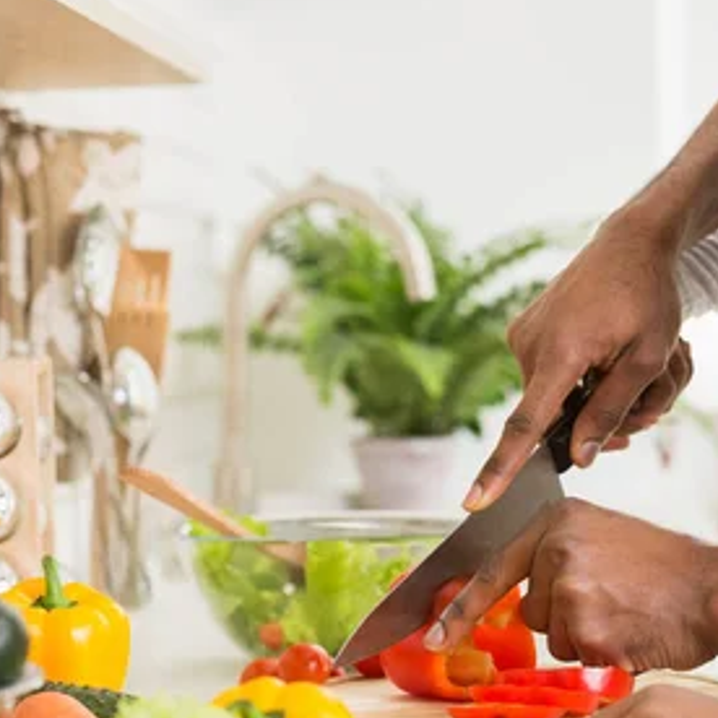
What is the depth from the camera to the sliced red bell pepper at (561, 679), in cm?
132.0
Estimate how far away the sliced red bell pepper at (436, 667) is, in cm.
135.1
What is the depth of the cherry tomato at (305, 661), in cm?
135.0
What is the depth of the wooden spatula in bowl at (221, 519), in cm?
155.4
